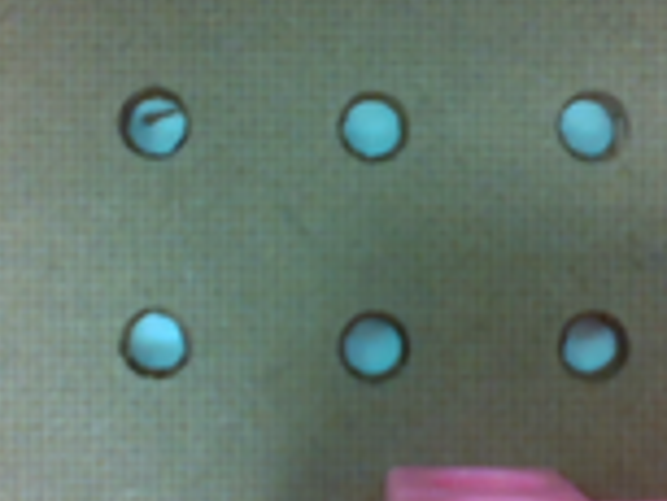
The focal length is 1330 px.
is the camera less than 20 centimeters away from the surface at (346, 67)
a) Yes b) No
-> a
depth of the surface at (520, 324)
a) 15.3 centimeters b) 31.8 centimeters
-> a
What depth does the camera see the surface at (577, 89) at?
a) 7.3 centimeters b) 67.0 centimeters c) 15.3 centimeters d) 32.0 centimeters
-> c
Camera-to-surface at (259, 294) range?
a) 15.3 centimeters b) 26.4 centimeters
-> a
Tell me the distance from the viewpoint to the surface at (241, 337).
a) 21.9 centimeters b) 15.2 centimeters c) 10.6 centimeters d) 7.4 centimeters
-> b
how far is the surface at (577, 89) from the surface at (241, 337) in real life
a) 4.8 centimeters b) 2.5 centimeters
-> a
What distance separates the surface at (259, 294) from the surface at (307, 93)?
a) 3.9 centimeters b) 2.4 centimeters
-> b
